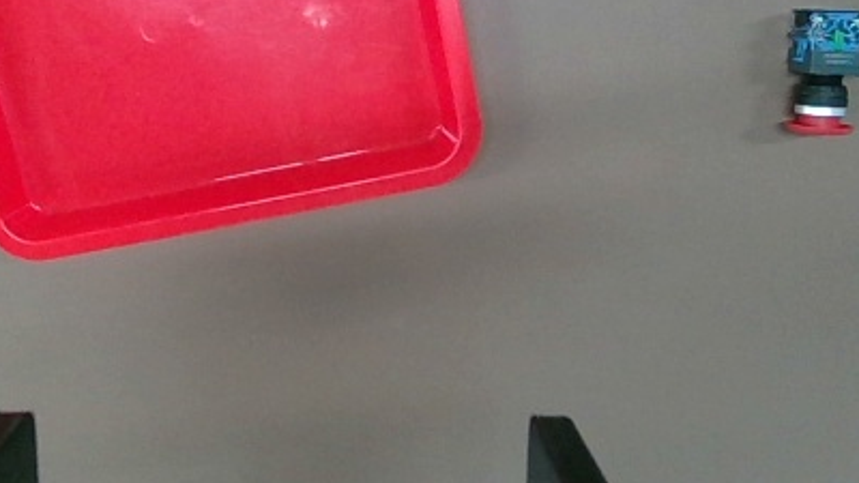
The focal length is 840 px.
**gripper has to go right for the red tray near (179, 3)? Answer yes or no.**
No

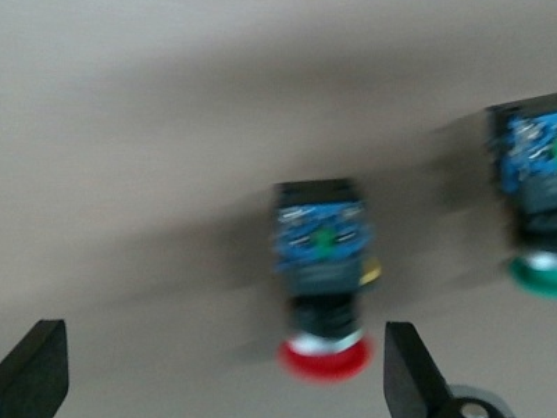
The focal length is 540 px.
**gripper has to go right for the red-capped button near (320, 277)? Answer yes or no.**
Yes

